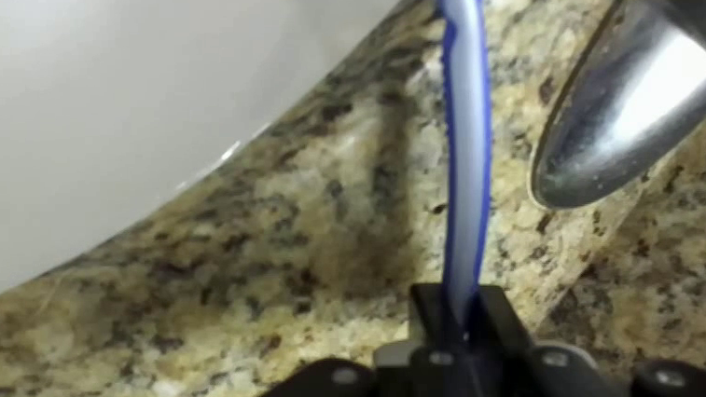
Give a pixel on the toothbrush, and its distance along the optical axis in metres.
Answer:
(466,128), 0.141 metres

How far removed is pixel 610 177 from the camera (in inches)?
7.75

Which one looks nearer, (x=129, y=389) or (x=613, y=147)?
(x=129, y=389)

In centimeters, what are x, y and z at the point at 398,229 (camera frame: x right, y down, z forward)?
(1.2, 0.8, 17.6)

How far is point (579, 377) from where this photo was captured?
0.394 ft

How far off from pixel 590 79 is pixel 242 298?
0.339ft

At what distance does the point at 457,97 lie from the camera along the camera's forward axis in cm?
14.0

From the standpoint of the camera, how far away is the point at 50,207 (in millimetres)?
140

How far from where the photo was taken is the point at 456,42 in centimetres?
13.5

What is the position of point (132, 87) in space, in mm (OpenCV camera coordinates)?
(-44, -22, 137)

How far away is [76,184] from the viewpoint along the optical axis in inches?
5.53

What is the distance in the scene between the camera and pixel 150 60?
136mm

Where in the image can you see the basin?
(21,117)

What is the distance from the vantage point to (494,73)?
165 mm

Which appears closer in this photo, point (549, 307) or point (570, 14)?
point (570, 14)

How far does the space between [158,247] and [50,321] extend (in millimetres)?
27

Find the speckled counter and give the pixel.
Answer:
(160, 332)

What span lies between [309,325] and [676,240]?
0.402ft

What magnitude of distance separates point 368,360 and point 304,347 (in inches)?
1.03

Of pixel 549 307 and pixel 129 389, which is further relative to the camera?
pixel 549 307
